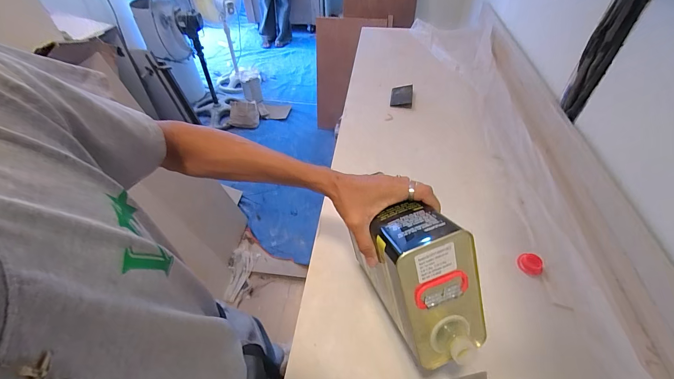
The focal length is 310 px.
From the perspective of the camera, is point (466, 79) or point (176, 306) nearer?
point (176, 306)

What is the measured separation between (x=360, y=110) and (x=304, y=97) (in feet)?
6.513

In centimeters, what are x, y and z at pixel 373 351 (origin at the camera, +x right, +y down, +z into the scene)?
(5.6, 25.0, 47.4)

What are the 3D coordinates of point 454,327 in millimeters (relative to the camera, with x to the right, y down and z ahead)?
(133, 155, 347)

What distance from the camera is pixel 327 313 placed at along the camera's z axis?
0.513 metres

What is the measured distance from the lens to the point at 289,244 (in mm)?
1633

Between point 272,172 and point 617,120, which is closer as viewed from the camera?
point 272,172

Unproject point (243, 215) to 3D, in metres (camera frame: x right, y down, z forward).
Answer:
(-0.521, 0.144, 1.706)

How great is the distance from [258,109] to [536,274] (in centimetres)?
230.8

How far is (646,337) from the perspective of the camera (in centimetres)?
48.6

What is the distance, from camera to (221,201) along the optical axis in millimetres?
1720

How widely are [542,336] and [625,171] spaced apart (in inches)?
22.90

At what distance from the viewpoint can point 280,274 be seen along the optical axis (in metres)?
1.547

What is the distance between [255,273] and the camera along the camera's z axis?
5.128 ft

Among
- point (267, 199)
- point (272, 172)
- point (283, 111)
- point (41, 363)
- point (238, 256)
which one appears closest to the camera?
point (41, 363)

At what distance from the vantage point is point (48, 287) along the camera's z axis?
0.551 feet

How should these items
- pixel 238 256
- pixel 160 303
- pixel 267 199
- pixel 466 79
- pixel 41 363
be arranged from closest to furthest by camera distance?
pixel 41 363 < pixel 160 303 < pixel 466 79 < pixel 238 256 < pixel 267 199

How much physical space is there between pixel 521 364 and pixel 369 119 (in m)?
0.700

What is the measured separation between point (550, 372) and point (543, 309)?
9.7 cm

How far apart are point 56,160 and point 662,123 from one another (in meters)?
1.079

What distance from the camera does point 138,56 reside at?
178.3 cm

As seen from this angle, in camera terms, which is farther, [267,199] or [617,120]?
[267,199]

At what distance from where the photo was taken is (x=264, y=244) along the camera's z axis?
1659 millimetres
